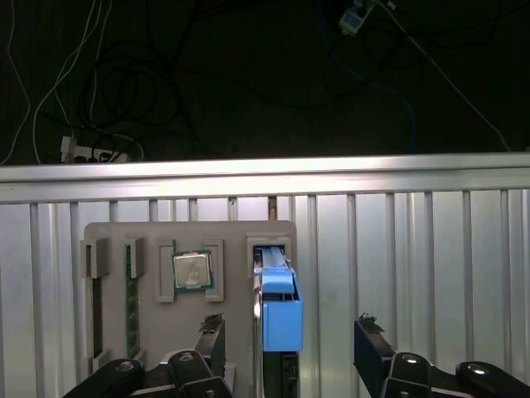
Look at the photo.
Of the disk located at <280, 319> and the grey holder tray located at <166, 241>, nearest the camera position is the disk.
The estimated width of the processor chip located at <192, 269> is 0.036 metres.
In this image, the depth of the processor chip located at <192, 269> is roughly 0.308 metres.
